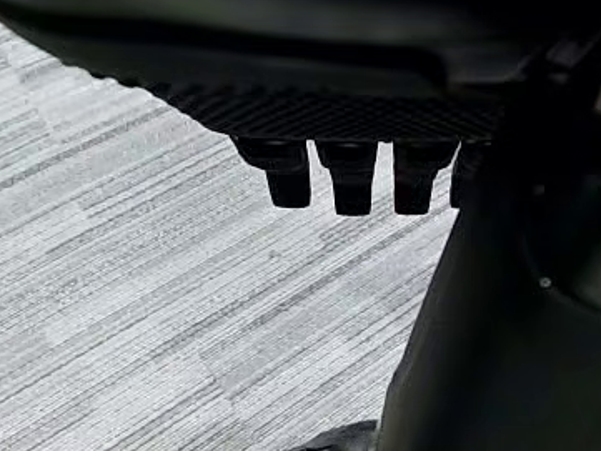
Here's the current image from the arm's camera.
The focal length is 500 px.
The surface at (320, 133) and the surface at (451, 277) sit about 4.1 centimetres from each other.
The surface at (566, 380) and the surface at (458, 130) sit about 4.4 centimetres from each other.
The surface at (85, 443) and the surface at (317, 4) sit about 63.9 centimetres from each other.
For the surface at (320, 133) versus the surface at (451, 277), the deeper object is the surface at (320, 133).
